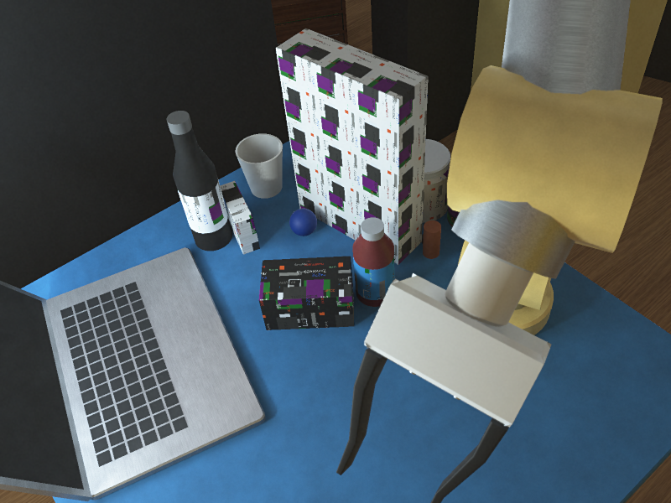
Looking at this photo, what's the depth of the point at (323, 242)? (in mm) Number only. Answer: 1028
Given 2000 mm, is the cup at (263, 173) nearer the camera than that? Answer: yes
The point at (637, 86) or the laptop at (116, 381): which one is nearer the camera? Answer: laptop at (116, 381)
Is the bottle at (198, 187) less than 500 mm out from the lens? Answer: no
